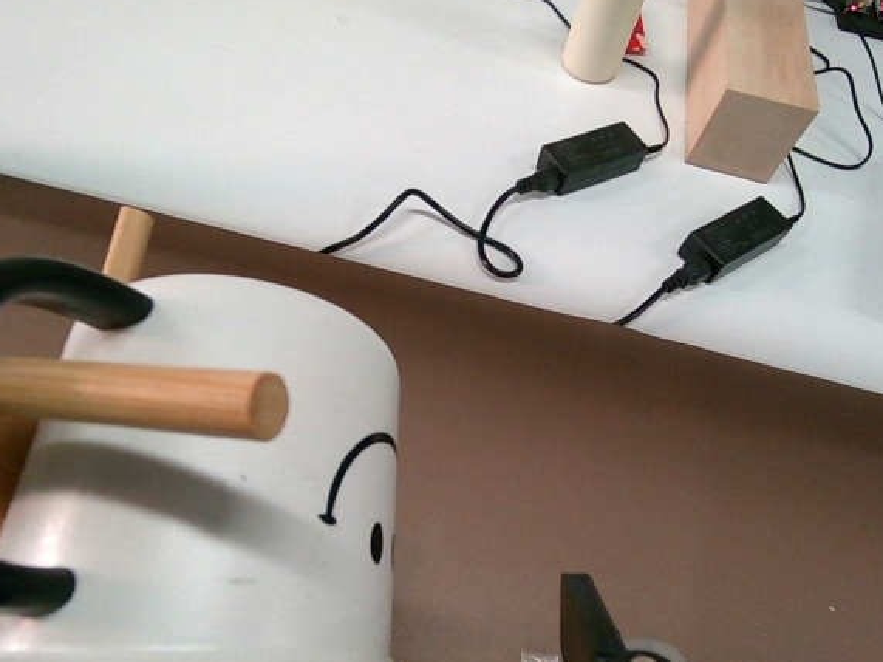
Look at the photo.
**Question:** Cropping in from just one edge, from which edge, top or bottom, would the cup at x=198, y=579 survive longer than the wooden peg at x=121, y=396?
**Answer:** Top

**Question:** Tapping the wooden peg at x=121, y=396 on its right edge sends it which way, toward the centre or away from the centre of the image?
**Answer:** Away from the centre

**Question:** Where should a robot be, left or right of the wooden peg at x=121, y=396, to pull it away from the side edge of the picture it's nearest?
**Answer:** Right

